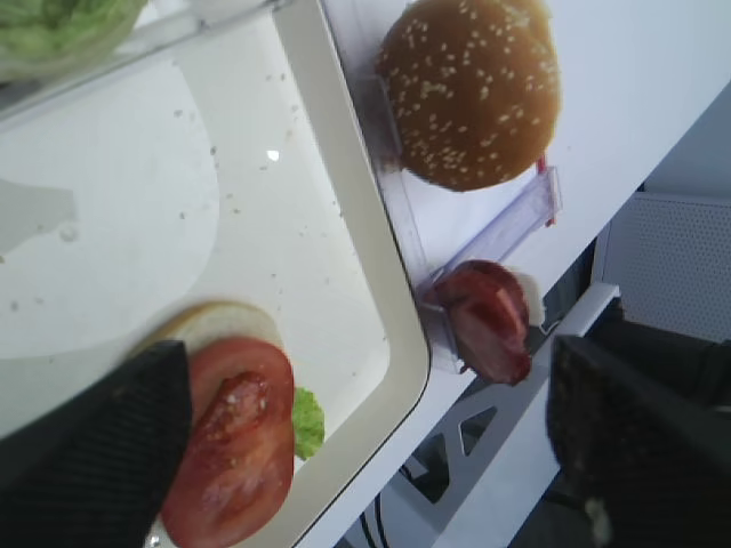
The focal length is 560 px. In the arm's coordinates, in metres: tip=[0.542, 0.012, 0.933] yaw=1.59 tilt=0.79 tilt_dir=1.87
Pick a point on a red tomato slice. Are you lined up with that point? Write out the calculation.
Red tomato slice: at (232, 482)
Going straight down, the gripper lands at: (118, 276)
Gap right in the picture ≈ 0.027 m
Gap up in the picture ≈ -0.086 m
Picture right, in the arm's axes = (cos(yaw), sin(yaw)) = (cos(1.59), sin(1.59)) = (-0.019, 1.000)
Picture up, in the arm's axes = (-sin(yaw), cos(yaw)) = (-1.000, -0.019)
Move = gap right × picture right + gap up × picture up = 0.027 × (-0.019, 1.000) + (-0.086) × (-1.000, -0.019) = (0.085, 0.029) m
Target = tip + move = (0.542, 0.012) + (0.085, 0.029) = (0.627, 0.041) m
Length of the move = √(0.085² + 0.029²) = 0.090 m
Lined up (within 0.02 m)? 0.090 ≥ 0.02, so no
